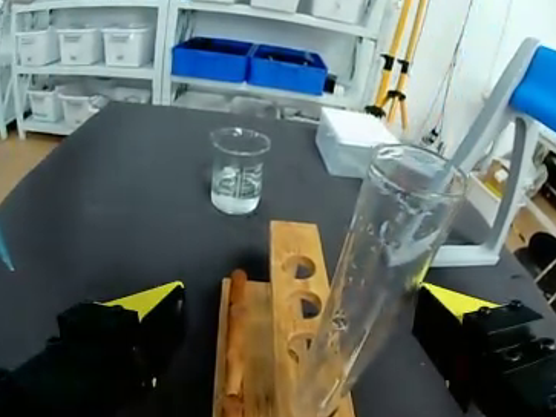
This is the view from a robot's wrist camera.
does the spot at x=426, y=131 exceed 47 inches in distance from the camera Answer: Yep.
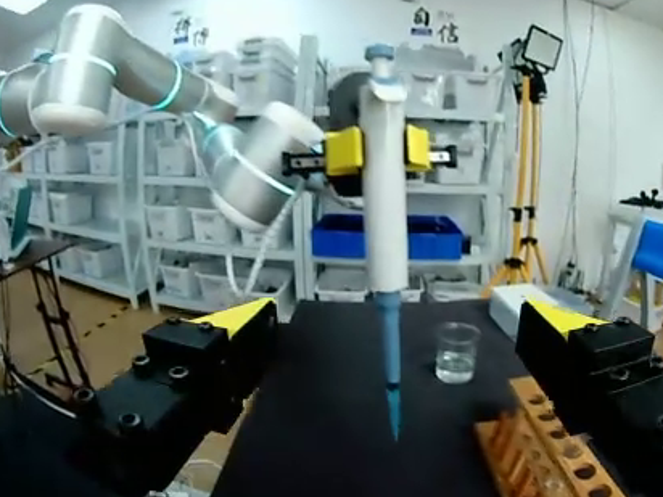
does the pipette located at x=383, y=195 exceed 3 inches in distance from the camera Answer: Yep.
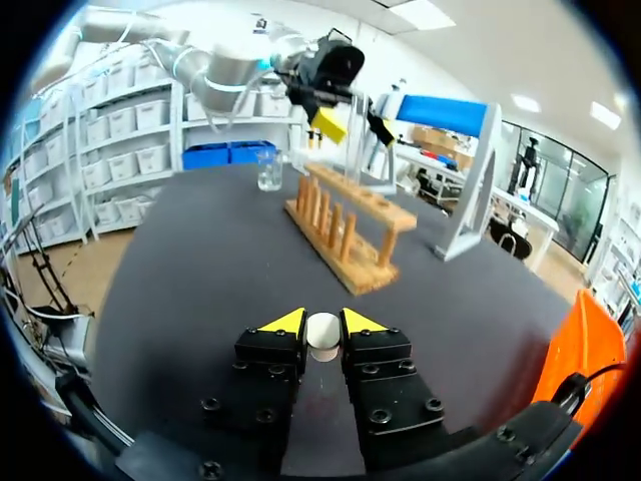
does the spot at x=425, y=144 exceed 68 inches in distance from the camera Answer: Yep.
